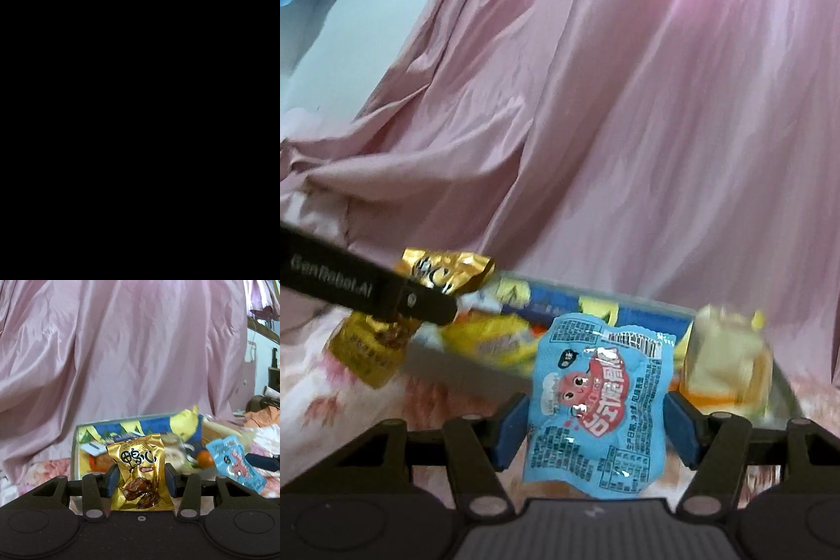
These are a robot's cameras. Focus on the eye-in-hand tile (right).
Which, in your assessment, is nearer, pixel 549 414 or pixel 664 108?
pixel 549 414

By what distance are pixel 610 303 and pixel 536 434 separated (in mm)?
350

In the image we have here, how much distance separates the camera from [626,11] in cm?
44.8

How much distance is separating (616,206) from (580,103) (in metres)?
0.165

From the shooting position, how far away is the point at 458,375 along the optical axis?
25.3 centimetres

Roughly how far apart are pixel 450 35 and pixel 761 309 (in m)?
0.676

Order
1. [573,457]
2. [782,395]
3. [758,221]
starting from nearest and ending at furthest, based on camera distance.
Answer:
[573,457] → [782,395] → [758,221]

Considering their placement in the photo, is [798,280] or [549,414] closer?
[549,414]

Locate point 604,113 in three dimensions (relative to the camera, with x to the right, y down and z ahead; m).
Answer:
(0.067, -0.271, 0.543)

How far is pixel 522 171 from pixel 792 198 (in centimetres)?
38.6

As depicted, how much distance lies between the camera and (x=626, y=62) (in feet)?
1.706

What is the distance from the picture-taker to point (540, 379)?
13.8 cm

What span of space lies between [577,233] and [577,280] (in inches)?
2.83

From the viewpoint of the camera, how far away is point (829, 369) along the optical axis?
458 mm

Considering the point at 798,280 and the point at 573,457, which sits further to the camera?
the point at 798,280

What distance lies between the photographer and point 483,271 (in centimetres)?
21.3

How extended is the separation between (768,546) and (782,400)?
0.805 feet

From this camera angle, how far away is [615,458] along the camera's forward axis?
113 millimetres

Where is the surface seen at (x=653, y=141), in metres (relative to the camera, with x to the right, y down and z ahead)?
(0.139, -0.218, 0.523)

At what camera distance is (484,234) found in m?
0.510

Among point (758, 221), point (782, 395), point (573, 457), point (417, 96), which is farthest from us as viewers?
point (417, 96)

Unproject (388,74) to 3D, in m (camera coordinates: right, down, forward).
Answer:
(-0.272, -0.324, 0.455)

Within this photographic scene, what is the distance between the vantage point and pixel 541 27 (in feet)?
1.728
